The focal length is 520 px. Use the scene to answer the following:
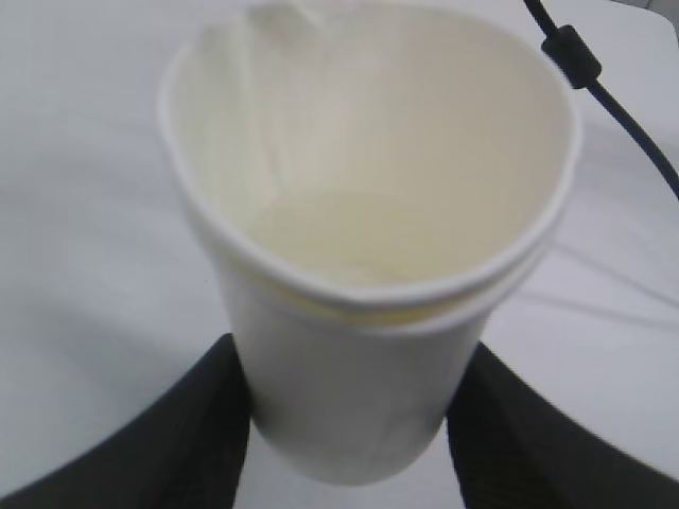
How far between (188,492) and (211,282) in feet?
0.594

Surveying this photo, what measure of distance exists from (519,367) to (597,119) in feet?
0.771

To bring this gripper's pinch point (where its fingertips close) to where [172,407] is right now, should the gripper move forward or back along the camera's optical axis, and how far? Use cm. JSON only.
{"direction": "back", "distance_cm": 3.4}

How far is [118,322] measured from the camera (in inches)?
9.18

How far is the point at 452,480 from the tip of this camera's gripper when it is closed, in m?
0.106

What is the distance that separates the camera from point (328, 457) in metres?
0.113

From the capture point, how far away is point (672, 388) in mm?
235

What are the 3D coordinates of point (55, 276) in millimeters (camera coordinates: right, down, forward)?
(-133, 18, 247)

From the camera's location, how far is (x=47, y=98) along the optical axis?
0.342m

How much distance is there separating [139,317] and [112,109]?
6.60 inches

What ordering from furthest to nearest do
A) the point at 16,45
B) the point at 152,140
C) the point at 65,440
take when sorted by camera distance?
the point at 16,45 → the point at 152,140 → the point at 65,440

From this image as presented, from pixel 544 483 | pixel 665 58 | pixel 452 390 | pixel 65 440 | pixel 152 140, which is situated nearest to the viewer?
pixel 544 483

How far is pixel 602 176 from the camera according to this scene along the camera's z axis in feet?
1.109

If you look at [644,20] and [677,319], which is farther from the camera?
[644,20]

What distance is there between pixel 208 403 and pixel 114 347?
0.514 feet

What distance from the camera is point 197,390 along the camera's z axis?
9.2 centimetres

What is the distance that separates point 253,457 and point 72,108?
0.257 m

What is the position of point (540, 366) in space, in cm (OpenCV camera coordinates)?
(9.0, 5.8, 23.6)

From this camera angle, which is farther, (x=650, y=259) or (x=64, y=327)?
(x=650, y=259)

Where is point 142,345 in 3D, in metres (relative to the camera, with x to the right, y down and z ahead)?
(-0.085, 0.047, 0.227)

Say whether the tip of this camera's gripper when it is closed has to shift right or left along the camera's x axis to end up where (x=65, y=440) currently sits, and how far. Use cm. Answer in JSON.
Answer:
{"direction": "left", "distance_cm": 10.5}

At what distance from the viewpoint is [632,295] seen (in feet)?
0.887

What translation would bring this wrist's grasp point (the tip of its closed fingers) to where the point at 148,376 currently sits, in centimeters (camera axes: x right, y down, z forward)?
(-8.1, 2.6, 9.7)

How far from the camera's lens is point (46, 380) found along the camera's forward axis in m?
0.212

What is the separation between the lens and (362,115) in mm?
131

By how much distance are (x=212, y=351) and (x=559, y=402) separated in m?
0.175

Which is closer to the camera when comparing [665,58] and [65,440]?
[65,440]
